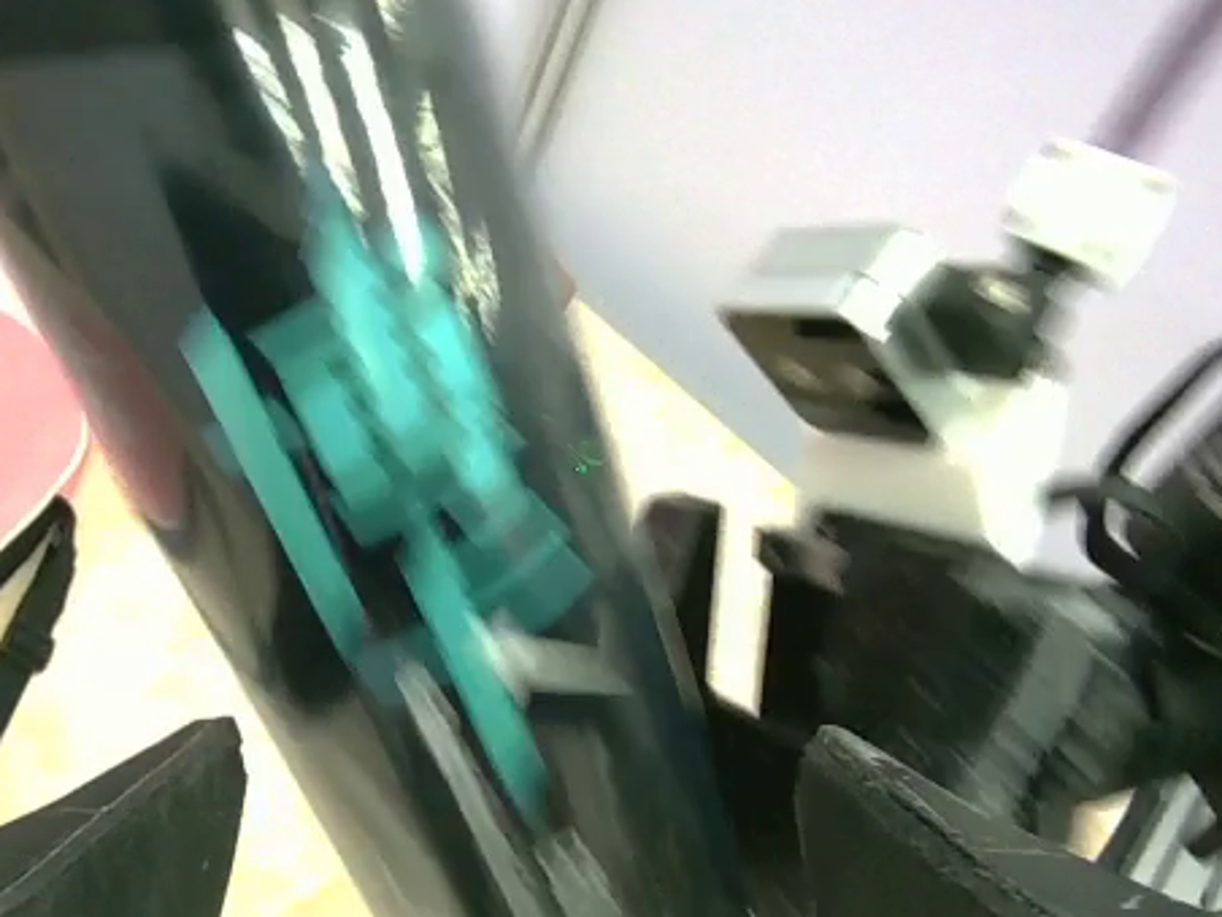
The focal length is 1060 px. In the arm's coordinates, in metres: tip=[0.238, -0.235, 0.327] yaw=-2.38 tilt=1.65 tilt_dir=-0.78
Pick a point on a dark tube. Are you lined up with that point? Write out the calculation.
Dark tube: pixel (236, 177)
Where the gripper would land, going straight down: (512, 754)
Gap right in the image ≈ -0.051 m
Gap up in the image ≈ 0.022 m
Image right, in the arm's axes = (cos(yaw), sin(yaw)) = (cos(-2.38), sin(-2.38)) = (-0.724, -0.690)
Image up, in the arm's axes = (-sin(yaw), cos(yaw)) = (0.690, -0.724)
Move = gap right * image right + gap up * image up = -0.051 * (-0.724, -0.690) + 0.022 * (0.690, -0.724) = (0.052, 0.019) m
New position = tip + move = (0.238, -0.235) + (0.052, 0.019) = (0.290, -0.216) m
Distance to move = sqrt(0.052^2 + 0.019^2) = 0.055 m
Lined up (within 0.02 m)? 0.055 >= 0.02, so no
